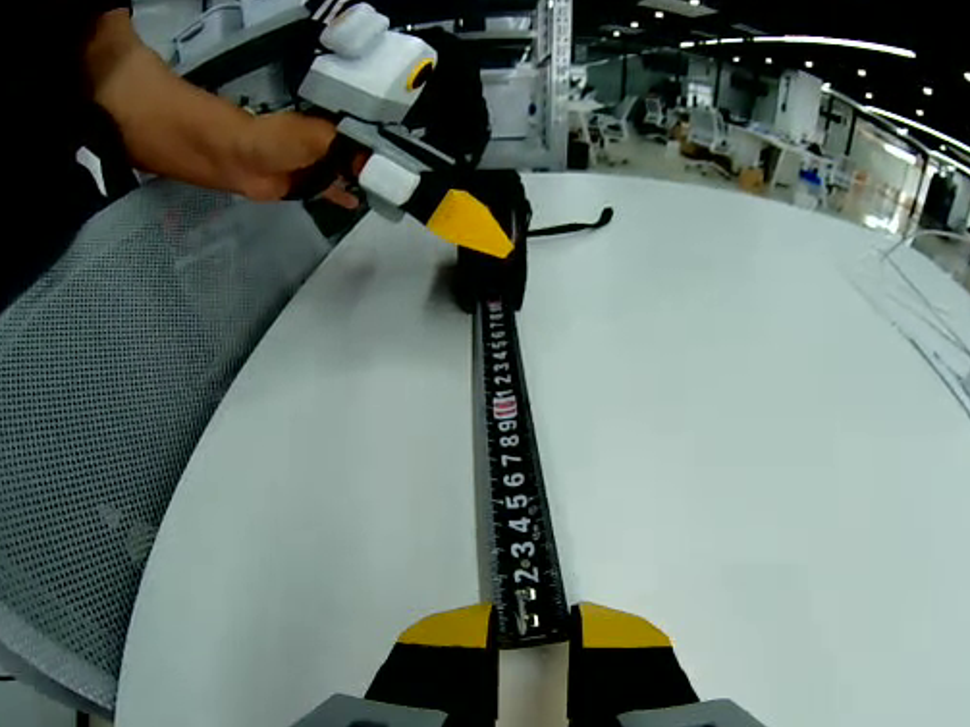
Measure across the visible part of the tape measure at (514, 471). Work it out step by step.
Real size ≈ 2.4 cm
Opposite edges: (479, 476), (538, 468)
Size in pixels = √((538 − 479)² + (476 − 468)²) = 60 px
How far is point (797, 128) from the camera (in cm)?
358.9
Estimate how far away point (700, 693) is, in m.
0.106
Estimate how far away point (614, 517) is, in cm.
15.9
